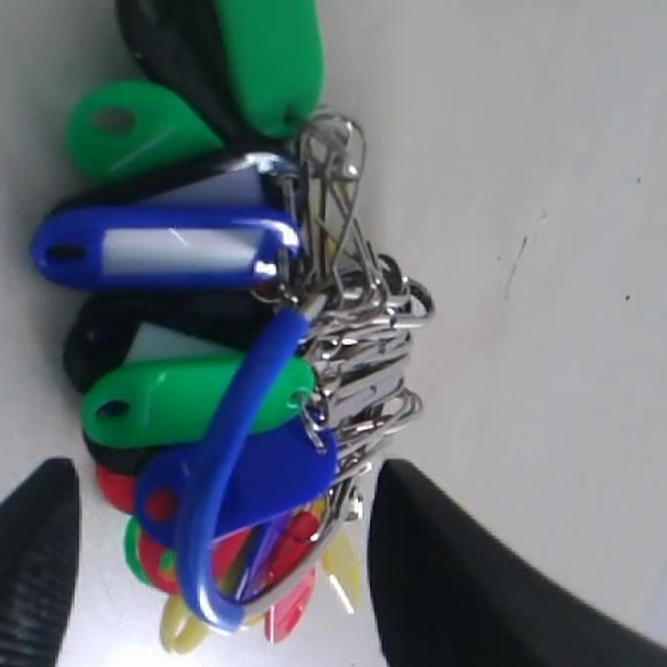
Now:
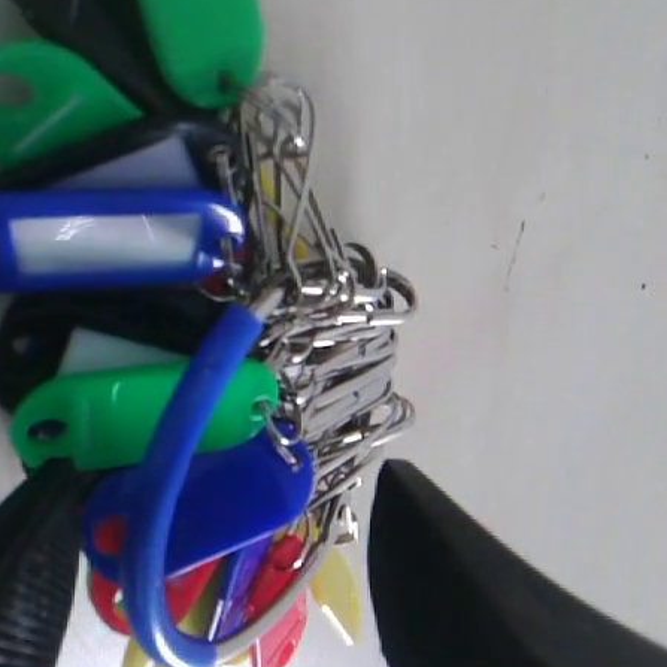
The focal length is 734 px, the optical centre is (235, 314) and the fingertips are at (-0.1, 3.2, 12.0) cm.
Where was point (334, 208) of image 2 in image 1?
[368, 223]
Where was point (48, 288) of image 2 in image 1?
[126, 288]
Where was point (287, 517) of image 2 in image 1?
[311, 494]
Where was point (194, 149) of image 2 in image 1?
[265, 174]
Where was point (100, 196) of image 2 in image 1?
[183, 211]
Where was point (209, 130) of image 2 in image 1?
[279, 158]
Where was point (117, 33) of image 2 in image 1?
[205, 73]
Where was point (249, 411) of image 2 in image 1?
[288, 399]
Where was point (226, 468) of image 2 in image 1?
[264, 449]
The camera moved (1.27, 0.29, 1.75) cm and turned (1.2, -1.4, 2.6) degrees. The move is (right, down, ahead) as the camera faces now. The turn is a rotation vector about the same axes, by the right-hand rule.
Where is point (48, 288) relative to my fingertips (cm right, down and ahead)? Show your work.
Match in image 1: (126, 288)
Lens distortion: small
Corrected for the turn = (126, 288) rotated by (-1.2, 1.4, -2.6) degrees = (144, 308)
Parallax in x = 144 - 48 = 96 px
Pixels from centre = 144 - 235 = -91 px
Depth = (focal length * move right - pixels from centre * move ahead) / parallax = (734 * 1.27 - (-91) * 1.75) / 96 = (932.18 - (-159.25)) / 96 = 1091.43 / 96 = 11.4 cm
Right of the camera = (x - centre x) * depth / focal length = (48 - 235) * 11.4 / 734 = -2.9 cm
Down from the camera = (y - centre y) * depth / focal length = (288 - 314) * 11.4 / 734 = -0.4 cm
Offset = (right, down, depth) - fingertips = (-2.9, -0.4, 11.4) - (-0.1, 3.2, 12.0) = (-2.8, -3.6, -0.6) cm
If I closed now, would that point be between the fingertips? no
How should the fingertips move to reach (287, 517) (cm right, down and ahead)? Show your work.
Match in image 1: (311, 494)
Lens distortion: small
Corrected for the turn = (311, 494) rotated by (-1.2, 1.4, -2.6) degrees = (338, 507)
Parallax in x = 338 - 287 = 51 px
Pixels from centre = 338 - 235 = 103 px
Depth = (focal length * move right - pixels from centre * move ahead) / parallax = (734 * 1.27 - 103 * 1.75) / 51 = (932.18 - 180.25) / 51 = 751.93 / 51 = 14.7 cm
Right of the camera = (x - centre x) * depth / focal length = (287 - 235) * 14.7 / 734 = 1.0 cm
Down from the camera = (y - centre y) * depth / focal length = (517 - 314) * 14.7 / 734 = 4.1 cm
Offset = (right, down, depth) - fingertips = (1.0, 4.1, 14.7) - (-0.1, 3.2, 12.0) = (1.1, 0.9, 2.7) cm
If I closed now, would that point be between the fingertips? no
